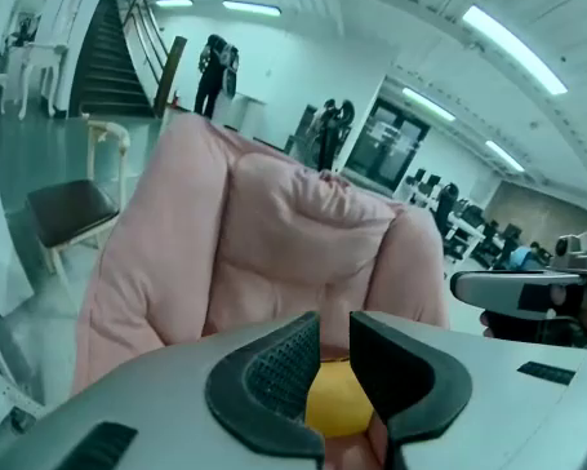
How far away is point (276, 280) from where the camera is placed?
38.5cm

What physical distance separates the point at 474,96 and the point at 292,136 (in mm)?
3409

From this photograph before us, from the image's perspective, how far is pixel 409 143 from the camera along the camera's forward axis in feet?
12.857

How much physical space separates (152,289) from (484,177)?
612.9 cm

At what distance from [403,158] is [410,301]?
492.6 centimetres

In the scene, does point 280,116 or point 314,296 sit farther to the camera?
point 280,116

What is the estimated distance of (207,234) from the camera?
1.016 feet

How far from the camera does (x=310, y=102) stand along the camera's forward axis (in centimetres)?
296.3

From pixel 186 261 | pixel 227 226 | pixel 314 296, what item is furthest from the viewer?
pixel 314 296

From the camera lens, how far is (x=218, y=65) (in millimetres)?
2169

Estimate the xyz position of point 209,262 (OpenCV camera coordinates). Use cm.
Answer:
(-14.0, 4.7, 32.5)

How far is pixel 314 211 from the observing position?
1.163ft

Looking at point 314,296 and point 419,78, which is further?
point 419,78

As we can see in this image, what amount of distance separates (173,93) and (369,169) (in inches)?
189.60

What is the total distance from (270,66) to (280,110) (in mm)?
894

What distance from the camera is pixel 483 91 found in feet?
5.682

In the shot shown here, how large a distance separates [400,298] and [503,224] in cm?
548.6

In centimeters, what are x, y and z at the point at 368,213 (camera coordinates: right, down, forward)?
(15.5, -4.4, 38.4)

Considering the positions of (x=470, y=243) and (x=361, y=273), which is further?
(x=470, y=243)

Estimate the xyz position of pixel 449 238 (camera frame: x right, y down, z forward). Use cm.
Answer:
(242.5, 9.6, 247.5)

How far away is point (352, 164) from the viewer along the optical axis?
15.152ft

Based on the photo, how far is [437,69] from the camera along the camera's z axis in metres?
2.023

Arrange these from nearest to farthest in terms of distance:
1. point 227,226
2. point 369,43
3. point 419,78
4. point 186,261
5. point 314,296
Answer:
point 186,261
point 227,226
point 314,296
point 369,43
point 419,78
